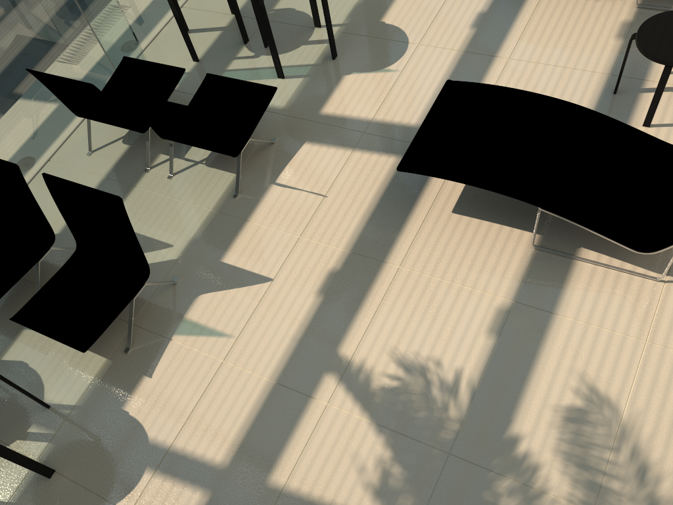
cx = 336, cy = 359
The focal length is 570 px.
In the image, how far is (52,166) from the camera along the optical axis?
5.19 m

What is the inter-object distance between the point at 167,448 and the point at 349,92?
11.1 feet

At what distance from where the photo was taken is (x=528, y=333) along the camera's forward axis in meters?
3.65

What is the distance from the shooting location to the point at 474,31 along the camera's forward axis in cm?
506

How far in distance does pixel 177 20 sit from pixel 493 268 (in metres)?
3.72

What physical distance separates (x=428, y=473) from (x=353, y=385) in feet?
2.43

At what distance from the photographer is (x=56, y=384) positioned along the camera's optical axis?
161 inches

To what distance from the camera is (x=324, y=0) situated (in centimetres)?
474

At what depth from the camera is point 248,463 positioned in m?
3.57

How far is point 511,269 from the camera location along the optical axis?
3.89m

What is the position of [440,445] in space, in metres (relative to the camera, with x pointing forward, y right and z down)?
(3.42, 0.62, 0.51)

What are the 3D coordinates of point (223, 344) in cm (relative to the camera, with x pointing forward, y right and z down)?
(400, -79, -10)

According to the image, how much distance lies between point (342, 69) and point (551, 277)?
9.19 feet

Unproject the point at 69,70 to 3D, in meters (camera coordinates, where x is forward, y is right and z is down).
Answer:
(5.12, -2.38, -2.58)

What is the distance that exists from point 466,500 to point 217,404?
5.58 ft

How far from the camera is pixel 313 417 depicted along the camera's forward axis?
364cm

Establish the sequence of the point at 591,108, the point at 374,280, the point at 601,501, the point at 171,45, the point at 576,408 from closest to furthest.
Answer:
the point at 601,501 → the point at 576,408 → the point at 374,280 → the point at 591,108 → the point at 171,45

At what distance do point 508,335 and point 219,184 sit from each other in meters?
2.65

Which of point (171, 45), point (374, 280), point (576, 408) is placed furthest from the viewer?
point (171, 45)

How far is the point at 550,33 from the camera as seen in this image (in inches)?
192

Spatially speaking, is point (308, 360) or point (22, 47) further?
point (22, 47)

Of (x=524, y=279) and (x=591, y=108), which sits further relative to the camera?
(x=591, y=108)

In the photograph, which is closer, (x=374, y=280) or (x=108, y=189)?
(x=374, y=280)
